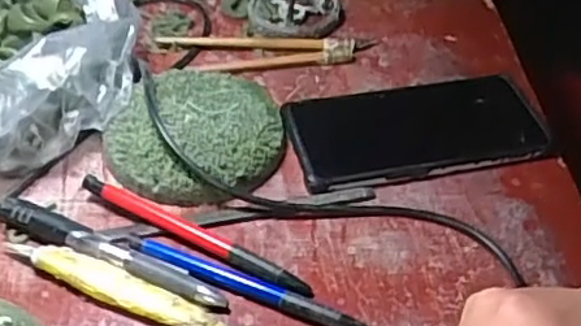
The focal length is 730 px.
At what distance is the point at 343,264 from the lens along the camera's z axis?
39.6 cm

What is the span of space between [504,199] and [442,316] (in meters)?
0.098

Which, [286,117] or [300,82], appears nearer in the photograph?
[286,117]

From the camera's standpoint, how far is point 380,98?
489mm

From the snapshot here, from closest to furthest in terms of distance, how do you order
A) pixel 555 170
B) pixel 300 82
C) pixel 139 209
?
pixel 139 209 → pixel 555 170 → pixel 300 82

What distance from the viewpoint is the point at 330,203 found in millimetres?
423

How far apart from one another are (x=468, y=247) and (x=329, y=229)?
7.9cm

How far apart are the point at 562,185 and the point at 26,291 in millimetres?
314

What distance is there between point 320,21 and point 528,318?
32.8 centimetres

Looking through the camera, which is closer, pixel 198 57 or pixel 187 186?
pixel 187 186

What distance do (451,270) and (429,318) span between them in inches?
1.38

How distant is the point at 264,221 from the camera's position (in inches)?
16.36

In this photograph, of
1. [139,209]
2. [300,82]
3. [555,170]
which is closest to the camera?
[139,209]

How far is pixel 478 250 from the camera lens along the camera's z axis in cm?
40.4

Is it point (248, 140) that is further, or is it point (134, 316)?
point (248, 140)

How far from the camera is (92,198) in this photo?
0.423 metres

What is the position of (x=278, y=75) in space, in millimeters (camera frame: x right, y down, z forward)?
(-8, -61, 512)

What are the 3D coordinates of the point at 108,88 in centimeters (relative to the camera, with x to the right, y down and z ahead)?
(-10.7, -4.4, 43.7)

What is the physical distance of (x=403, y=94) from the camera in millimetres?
492

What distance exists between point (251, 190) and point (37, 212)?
0.118 m

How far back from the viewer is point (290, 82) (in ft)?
1.667

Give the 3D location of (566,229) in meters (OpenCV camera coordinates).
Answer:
(0.161, 0.039, 0.418)

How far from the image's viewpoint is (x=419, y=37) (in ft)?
1.825
